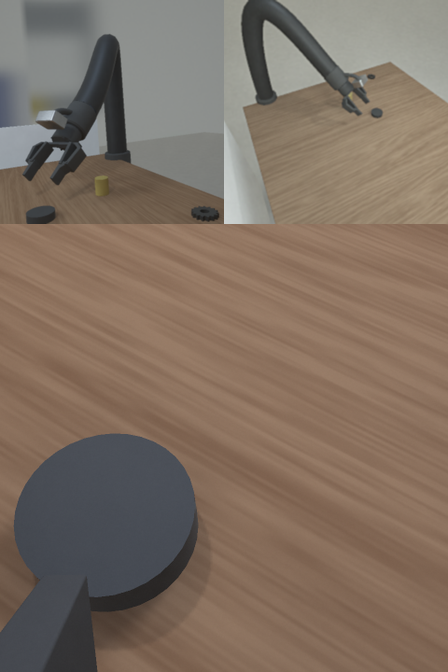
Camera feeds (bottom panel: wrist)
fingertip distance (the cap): 6.7 cm
